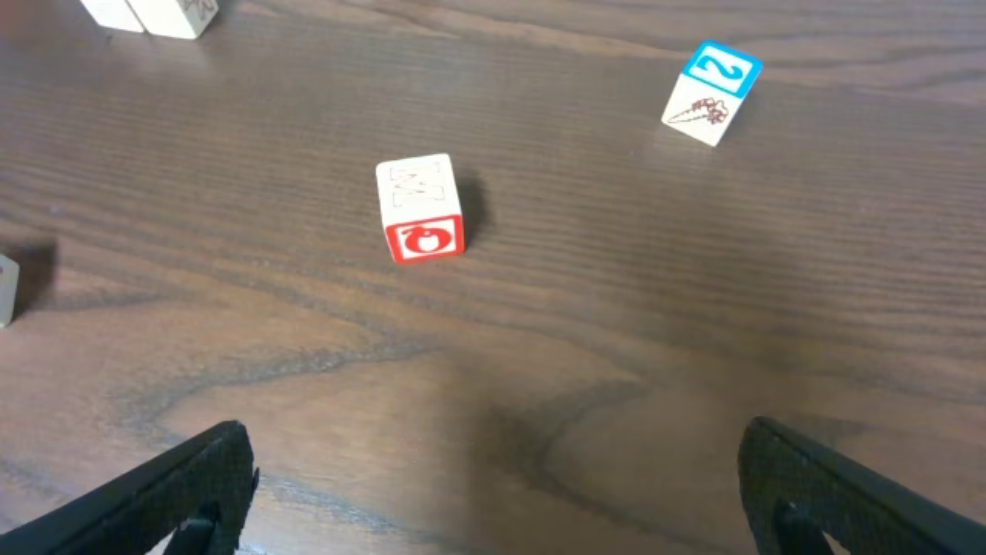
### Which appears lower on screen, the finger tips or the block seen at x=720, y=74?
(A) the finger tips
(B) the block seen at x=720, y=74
A

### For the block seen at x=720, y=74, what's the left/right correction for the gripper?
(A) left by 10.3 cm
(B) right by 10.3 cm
B

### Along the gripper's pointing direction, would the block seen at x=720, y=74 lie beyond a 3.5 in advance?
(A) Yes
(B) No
A

